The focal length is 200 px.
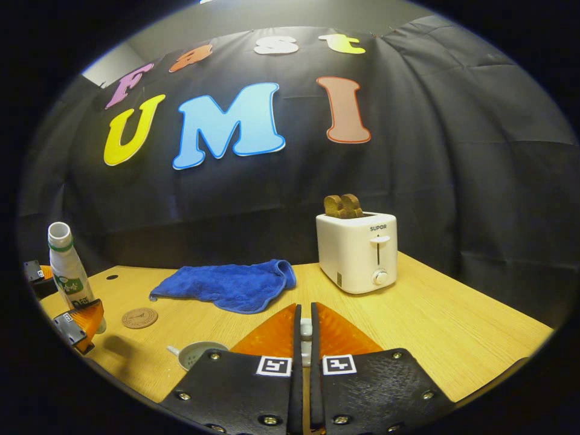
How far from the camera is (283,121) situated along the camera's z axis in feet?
1.846

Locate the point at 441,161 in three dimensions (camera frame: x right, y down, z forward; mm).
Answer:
(478, -208, 448)

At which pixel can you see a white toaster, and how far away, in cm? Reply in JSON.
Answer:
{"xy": [356, 254], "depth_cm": 32.9}

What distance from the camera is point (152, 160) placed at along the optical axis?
20.76 inches

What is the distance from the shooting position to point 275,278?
429 mm

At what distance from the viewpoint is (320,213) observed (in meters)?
0.604

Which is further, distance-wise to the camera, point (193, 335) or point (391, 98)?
point (391, 98)

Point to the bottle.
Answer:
(66, 266)

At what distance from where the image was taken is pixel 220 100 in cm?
53.5

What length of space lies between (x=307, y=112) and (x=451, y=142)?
0.488 m

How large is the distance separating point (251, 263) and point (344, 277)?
1.122 feet

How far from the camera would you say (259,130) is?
55.7 centimetres

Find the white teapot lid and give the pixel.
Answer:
[306, 335]

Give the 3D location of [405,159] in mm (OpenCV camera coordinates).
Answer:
(412, -241, 580)

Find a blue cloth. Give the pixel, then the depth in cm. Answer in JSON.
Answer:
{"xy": [226, 284], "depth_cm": 41.2}

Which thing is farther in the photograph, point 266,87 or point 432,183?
point 266,87

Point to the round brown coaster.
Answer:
(140, 317)

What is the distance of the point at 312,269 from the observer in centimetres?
54.7

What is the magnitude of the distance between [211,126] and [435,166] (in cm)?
75.2

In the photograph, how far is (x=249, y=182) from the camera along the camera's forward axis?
572mm

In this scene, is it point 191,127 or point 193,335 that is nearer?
point 193,335

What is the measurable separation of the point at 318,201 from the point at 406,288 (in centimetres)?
38.7

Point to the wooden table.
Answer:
[456,332]
